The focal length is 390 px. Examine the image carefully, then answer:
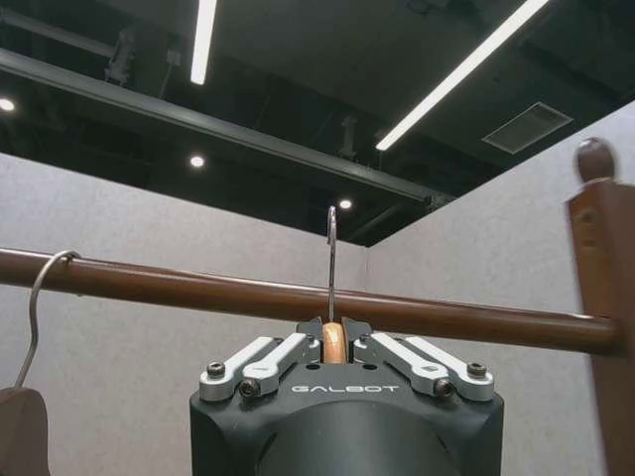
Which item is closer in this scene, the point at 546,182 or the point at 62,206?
the point at 546,182

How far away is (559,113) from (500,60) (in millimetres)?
799

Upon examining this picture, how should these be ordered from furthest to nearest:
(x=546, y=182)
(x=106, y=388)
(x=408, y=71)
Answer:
(x=408, y=71), (x=106, y=388), (x=546, y=182)

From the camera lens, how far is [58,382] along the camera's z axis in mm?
1574

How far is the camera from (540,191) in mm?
1259

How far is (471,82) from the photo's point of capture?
3015 millimetres

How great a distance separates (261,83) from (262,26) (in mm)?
908

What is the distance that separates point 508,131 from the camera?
343.7 centimetres

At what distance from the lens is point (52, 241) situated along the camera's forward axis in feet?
5.81

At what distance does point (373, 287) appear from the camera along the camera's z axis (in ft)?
7.08

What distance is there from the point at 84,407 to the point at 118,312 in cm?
39.8

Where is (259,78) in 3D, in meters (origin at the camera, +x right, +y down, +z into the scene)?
(-0.503, -1.533, 3.648)

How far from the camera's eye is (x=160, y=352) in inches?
68.80

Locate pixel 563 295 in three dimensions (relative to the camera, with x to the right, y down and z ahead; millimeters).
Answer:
(712, 154, 1094)

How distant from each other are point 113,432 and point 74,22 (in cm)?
354.0

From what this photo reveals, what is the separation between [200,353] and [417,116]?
2.44 meters

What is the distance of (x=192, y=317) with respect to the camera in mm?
1841

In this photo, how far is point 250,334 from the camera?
1.86 meters

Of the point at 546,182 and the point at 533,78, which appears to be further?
the point at 533,78

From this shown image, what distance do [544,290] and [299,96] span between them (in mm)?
3154

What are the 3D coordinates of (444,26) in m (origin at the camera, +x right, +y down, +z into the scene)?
(0.891, -1.451, 2.593)

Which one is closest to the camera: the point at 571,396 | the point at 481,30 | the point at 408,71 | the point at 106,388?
the point at 571,396

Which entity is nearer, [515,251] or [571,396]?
[571,396]
